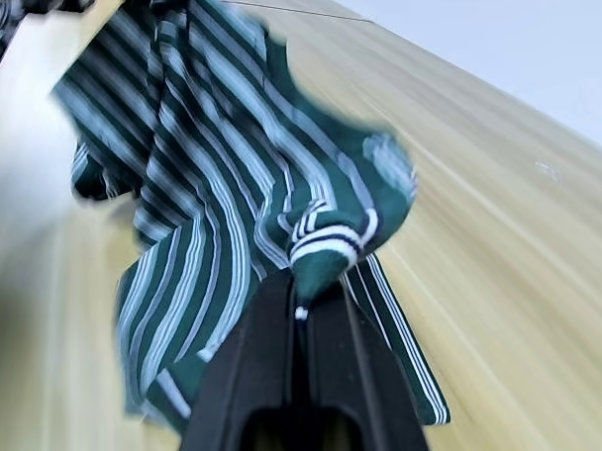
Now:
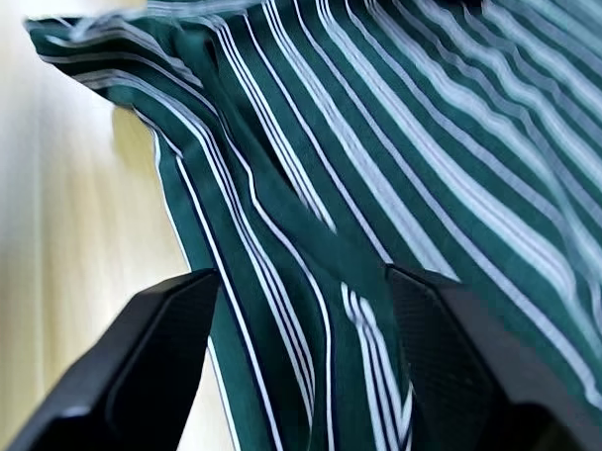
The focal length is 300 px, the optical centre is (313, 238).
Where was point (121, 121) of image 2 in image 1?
[118, 214]
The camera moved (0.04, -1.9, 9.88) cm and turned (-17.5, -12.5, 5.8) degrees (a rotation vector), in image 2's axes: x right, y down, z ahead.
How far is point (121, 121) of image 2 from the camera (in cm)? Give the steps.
Same point in image 1: (118, 214)
Lens distortion: small
Corrected for the turn = (118, 214) rotated by (17.5, 12.5, -5.8) degrees = (187, 141)
Parallax in x = 187 − 121 = 66 px
Pixels from centre = 187 − 313 = -126 px
Depth = (focal length × move right − pixels from centre × move ahead) ÷ parallax = (300 × 0.04 − (-126) × 9.88) ÷ 66 = (12 − (-1244.88)) ÷ 66 = 1256.88 ÷ 66 = 19.0 cm
